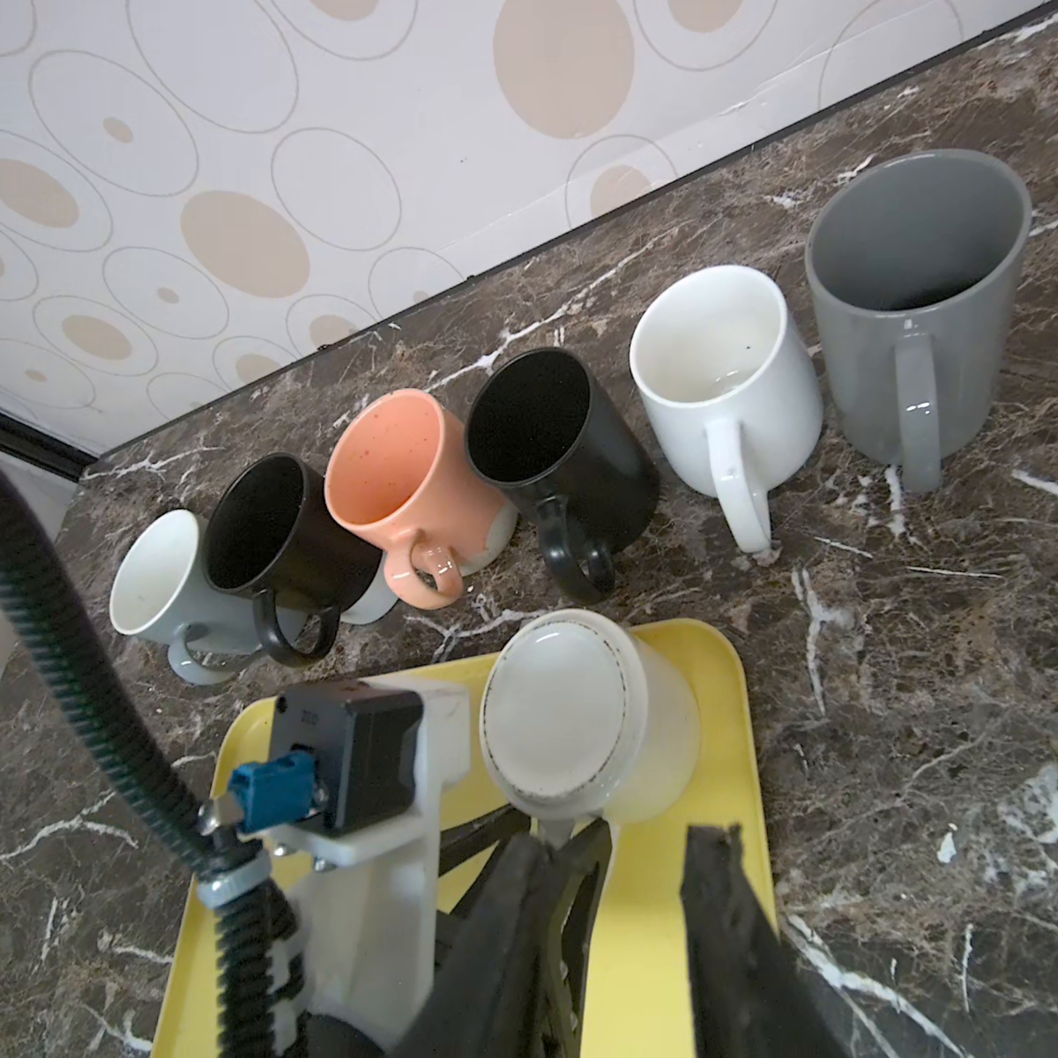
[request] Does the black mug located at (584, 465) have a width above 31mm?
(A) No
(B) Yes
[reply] (B) Yes
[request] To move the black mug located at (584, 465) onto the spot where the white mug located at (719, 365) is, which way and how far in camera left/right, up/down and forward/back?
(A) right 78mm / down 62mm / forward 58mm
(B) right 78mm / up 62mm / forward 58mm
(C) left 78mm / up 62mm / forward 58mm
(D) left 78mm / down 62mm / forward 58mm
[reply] (B) right 78mm / up 62mm / forward 58mm
